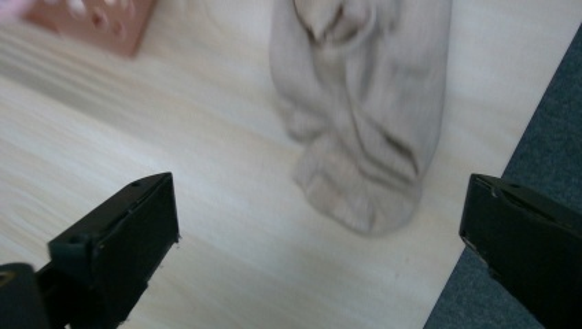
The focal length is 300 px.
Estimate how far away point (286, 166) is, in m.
0.191
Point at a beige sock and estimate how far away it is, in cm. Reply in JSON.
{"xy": [358, 50], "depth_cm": 18.1}
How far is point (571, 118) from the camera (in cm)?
75.5
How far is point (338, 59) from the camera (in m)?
0.183
